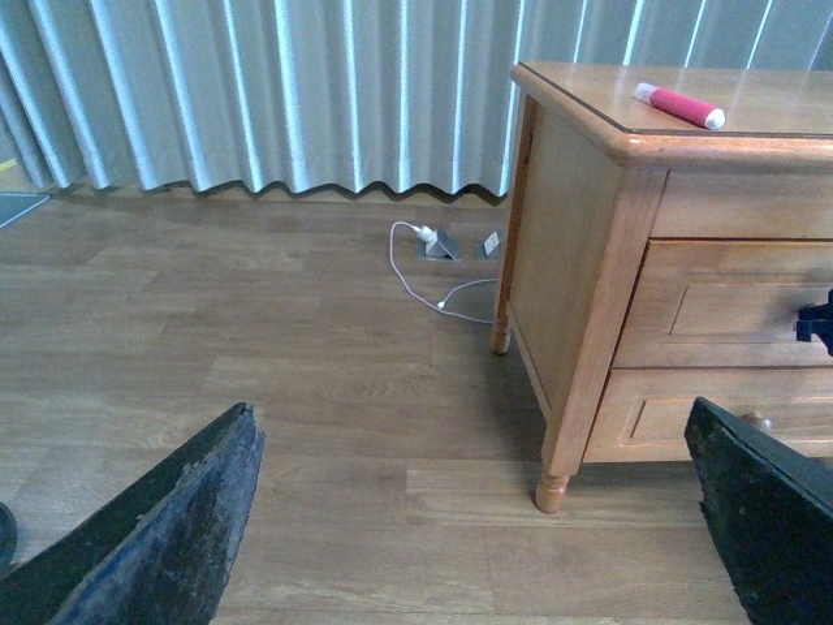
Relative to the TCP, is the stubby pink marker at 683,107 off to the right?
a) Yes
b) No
a)
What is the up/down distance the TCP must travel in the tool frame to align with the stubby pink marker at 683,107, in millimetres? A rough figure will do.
up 5 mm
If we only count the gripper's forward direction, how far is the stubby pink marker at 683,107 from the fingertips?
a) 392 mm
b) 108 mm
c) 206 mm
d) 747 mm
a)
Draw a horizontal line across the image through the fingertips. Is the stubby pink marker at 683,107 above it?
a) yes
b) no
a)
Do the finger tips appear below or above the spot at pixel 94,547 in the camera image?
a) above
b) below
a)
